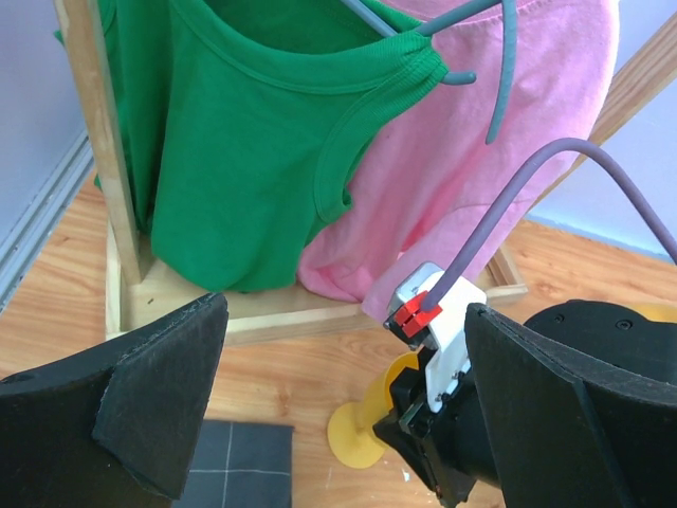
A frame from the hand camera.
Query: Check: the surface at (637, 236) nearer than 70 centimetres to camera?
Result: Nope
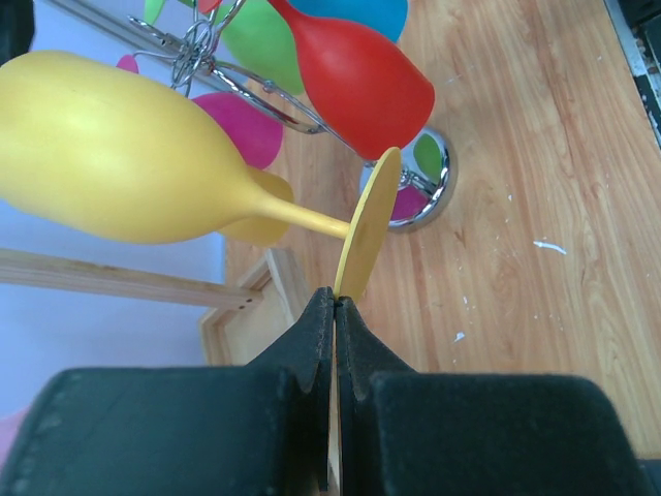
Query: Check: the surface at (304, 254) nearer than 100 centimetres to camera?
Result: Yep
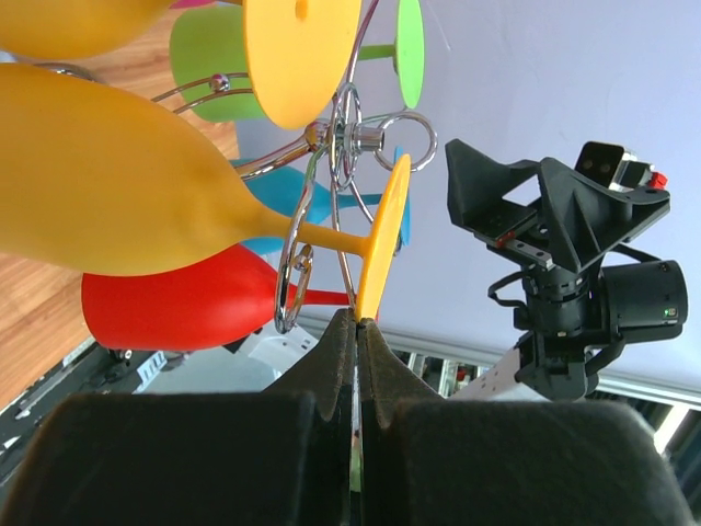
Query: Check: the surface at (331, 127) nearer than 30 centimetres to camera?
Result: Yep
